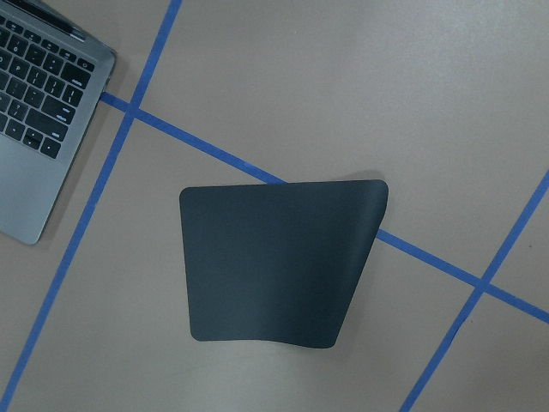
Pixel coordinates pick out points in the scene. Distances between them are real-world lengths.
So how far is the spot at column 534, row 187 from the spot at column 60, row 172? Roughly is fine. Answer: The spot at column 60, row 172 lies at a distance from the spot at column 534, row 187 of about 18 inches.
Ranking the spot at column 59, row 392 and the spot at column 522, row 79 by distance from the camera, which comes out farther? Answer: Between the spot at column 522, row 79 and the spot at column 59, row 392, the one that lies farther from the camera is the spot at column 59, row 392.
how far away is the spot at column 102, row 318 from the camera in this shot
Roughly is fine. Answer: Along the camera's viewing axis, the spot at column 102, row 318 is 17 inches out.
